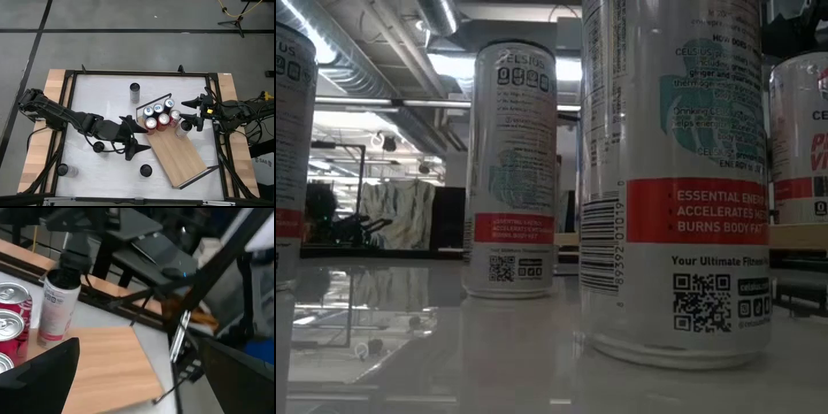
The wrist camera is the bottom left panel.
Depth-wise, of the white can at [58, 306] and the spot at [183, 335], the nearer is the white can at [58, 306].
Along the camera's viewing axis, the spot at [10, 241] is 2065 millimetres out.
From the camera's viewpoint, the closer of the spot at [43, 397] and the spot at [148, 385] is the spot at [43, 397].
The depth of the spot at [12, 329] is 218 millimetres.
